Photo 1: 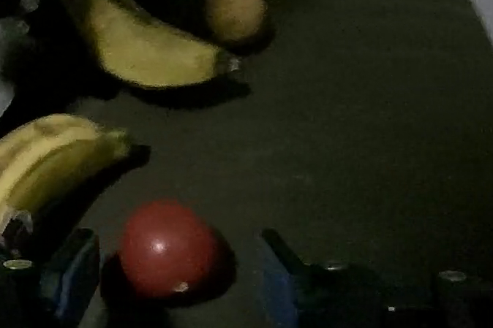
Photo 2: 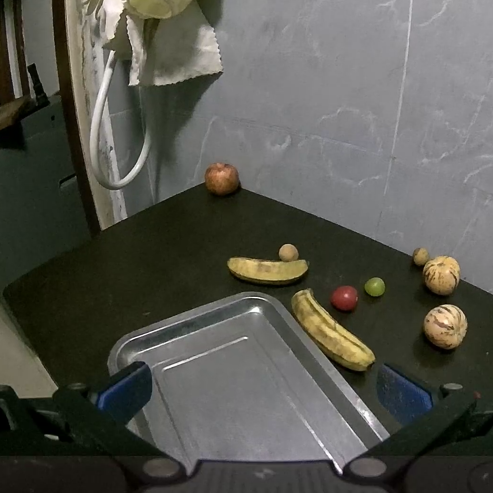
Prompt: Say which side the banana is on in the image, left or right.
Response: right

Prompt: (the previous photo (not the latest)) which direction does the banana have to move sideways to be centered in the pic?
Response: right

